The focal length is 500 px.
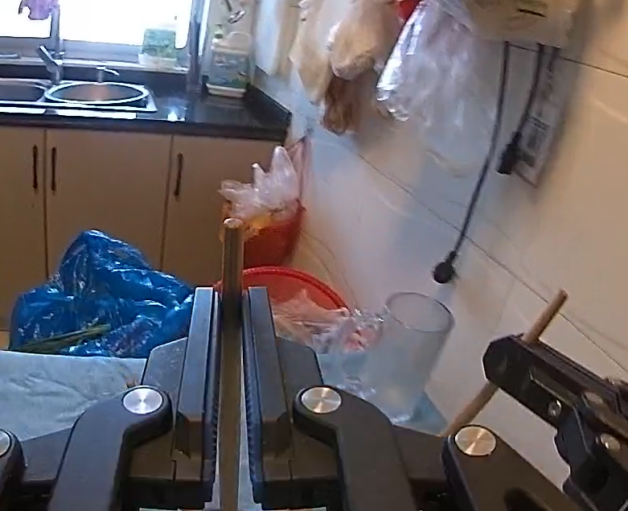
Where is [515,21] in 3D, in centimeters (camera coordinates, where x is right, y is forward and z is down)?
(24.8, 49.9, -25.8)

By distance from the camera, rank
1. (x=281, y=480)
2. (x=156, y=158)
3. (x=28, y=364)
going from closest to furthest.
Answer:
(x=281, y=480) → (x=28, y=364) → (x=156, y=158)

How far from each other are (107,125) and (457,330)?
1.050m

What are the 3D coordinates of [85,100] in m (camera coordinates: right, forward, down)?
(-0.704, 1.363, -0.470)

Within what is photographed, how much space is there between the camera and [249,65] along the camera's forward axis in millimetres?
1694

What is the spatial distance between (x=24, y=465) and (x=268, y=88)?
5.425 ft

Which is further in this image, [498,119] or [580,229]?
[498,119]

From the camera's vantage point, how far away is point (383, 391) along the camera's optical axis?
0.565 m

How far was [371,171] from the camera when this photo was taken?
1021 millimetres

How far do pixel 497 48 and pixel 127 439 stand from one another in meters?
0.706

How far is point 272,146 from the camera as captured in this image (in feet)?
4.817

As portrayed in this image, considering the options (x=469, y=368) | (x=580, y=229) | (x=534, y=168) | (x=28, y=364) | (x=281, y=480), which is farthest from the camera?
(x=469, y=368)

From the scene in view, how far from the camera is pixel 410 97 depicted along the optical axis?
0.678 metres

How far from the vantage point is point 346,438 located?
0.254 feet

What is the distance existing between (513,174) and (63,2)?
1.724 meters

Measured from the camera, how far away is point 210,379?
0.090 m

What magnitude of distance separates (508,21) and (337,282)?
76.8cm

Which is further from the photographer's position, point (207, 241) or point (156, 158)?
point (207, 241)

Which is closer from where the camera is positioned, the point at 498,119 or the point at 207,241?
the point at 498,119

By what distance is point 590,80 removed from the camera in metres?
0.520

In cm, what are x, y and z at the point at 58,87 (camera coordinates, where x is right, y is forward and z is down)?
(-84.2, 141.1, -54.4)

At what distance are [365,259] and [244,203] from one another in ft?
1.285

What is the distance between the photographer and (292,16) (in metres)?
1.337
